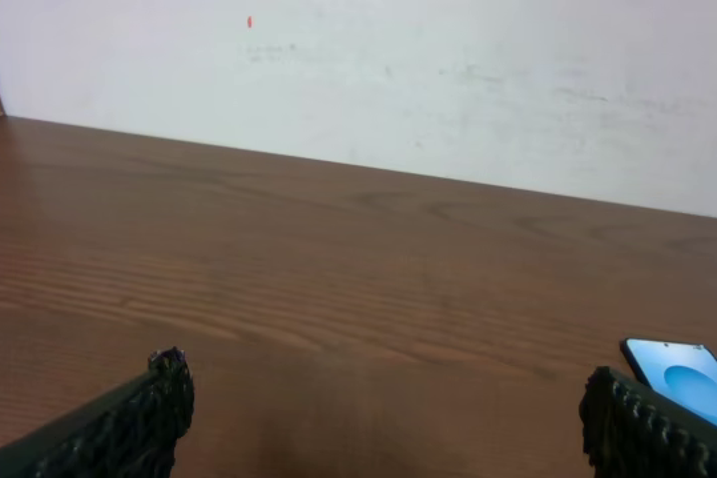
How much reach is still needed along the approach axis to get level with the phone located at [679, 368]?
Approximately 0.189 metres
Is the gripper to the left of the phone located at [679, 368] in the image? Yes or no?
Yes
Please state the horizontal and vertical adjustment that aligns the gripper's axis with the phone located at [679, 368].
Right by 0.230 metres / down by 0.167 metres
